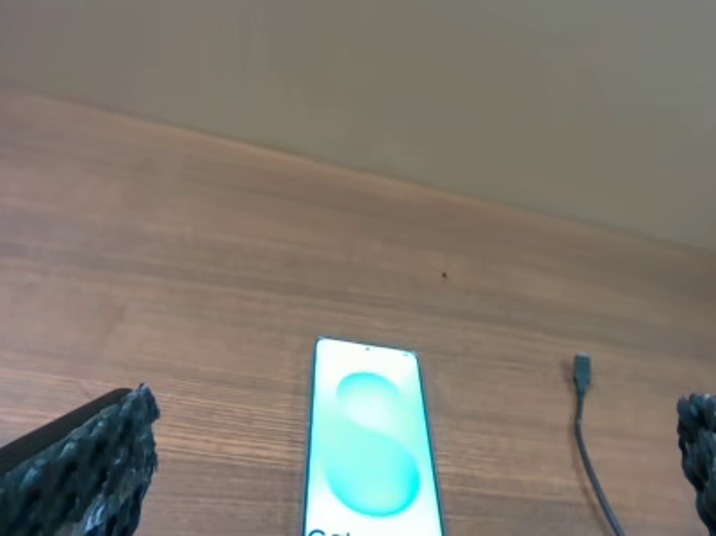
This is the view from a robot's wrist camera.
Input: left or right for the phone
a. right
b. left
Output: b.
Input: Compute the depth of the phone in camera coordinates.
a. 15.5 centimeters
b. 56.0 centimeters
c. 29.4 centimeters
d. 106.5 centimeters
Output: c.
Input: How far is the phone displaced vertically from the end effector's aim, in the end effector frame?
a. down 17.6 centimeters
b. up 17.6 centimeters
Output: a.
